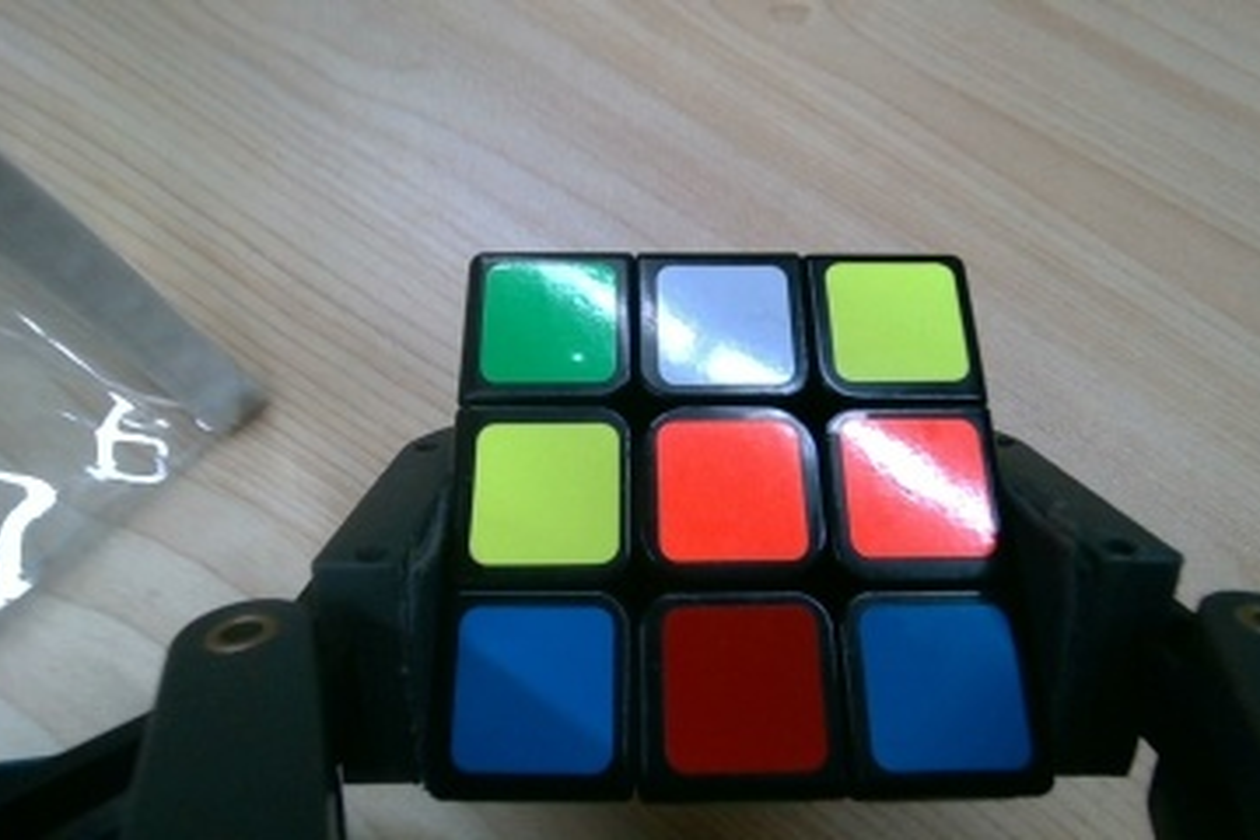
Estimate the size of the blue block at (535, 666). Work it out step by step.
Physical span ≈ 1.4 cm
Edge pixels: (535, 607), (535, 775)
Span in the image = 775 - 607 = 168 px
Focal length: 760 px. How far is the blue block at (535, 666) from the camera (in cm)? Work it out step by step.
Distance = focal length · physical span / span in the image = 760 · 1.4 / 168 = 6.3 cm
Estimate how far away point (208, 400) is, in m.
0.13
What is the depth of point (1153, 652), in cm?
6.5
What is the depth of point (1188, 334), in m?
0.15
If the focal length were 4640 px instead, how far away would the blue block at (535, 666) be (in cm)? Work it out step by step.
Distance = focal length · physical span / span in the image = 4640 · 1.4 / 168 = 38.7 cm
